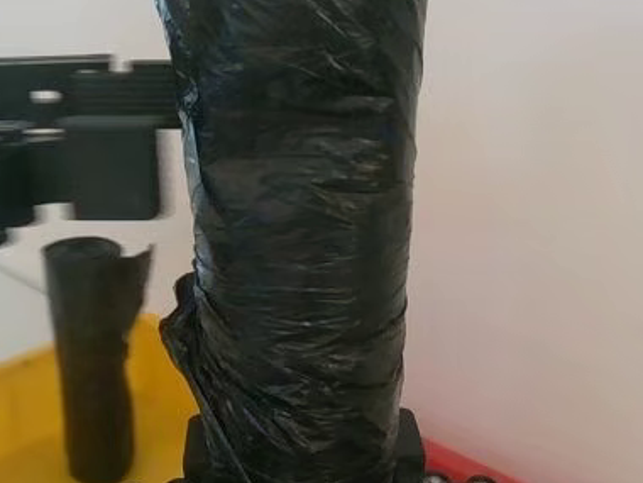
(1) Of point [34, 360] and point [395, 324], which is a longer way from the camera?
Solution: My answer is point [34, 360].
(2) Give me the range from the camera to point [383, 127]. No need to be exact.
Solution: Around 12 cm.
(3) i need the depth for point [136, 431]
No need to be exact.
Solution: Point [136, 431] sits about 49 cm away.
(4) How far away does point [168, 402] sit from the point where this was shot? No need to be exact.
Solution: It's about 51 cm away.
(5) point [549, 261] or point [361, 12] nearer to camera
Solution: The closer one is point [361, 12].
(6) How far from point [168, 402] is point [383, 127]? No need to be exact.
Solution: approx 44 cm
